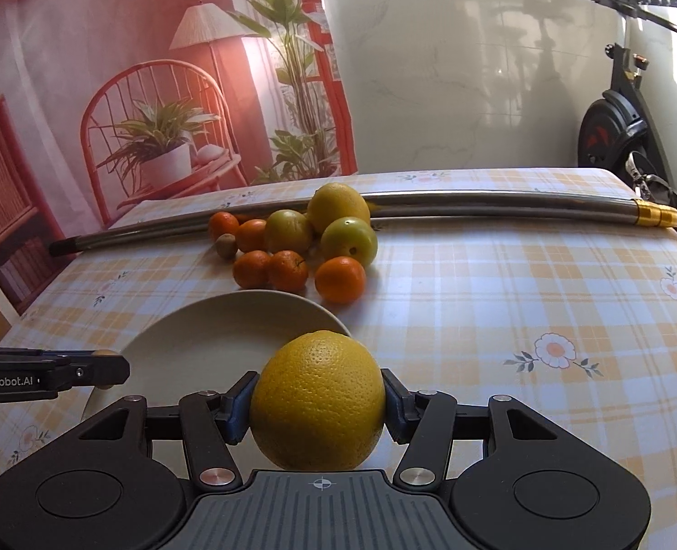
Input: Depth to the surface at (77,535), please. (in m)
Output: Approx. 0.029 metres.
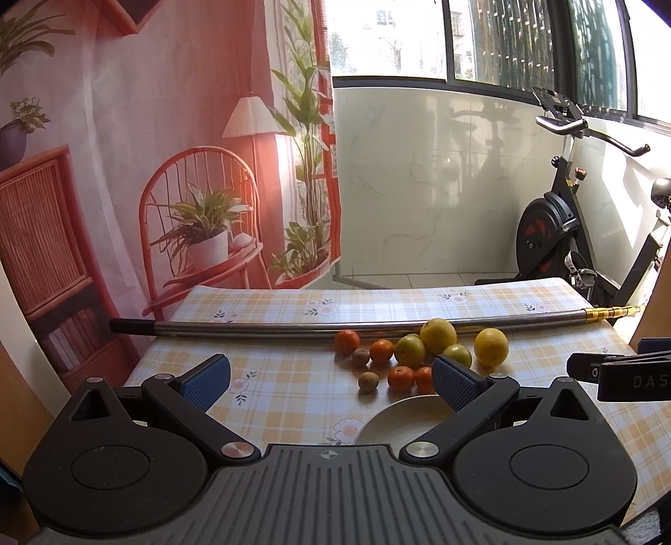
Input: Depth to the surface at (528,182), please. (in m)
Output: Approx. 1.368 metres.
